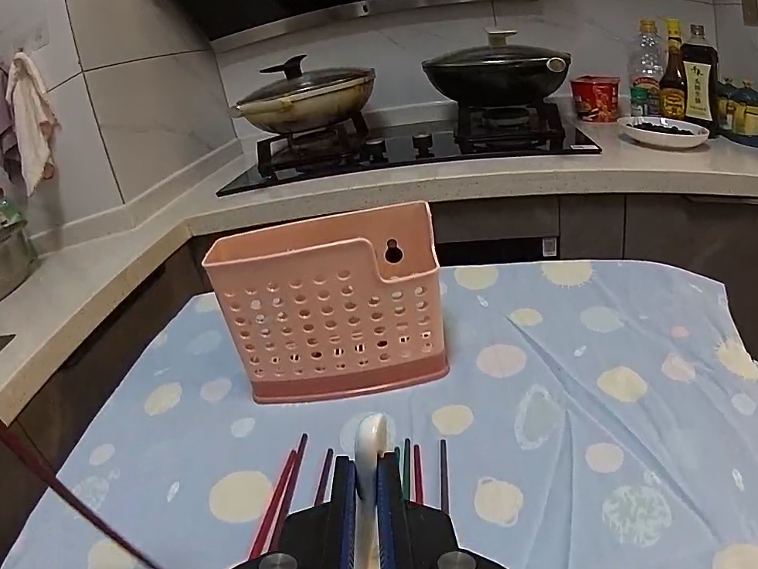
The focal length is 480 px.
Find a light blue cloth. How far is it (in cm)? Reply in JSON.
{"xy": [624, 449], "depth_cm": 31.8}
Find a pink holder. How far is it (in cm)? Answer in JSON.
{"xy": [332, 306], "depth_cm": 37.8}
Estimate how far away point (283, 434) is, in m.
0.402
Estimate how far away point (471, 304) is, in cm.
51.0
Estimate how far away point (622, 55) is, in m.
0.963
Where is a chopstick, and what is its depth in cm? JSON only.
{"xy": [443, 477], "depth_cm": 33.5}
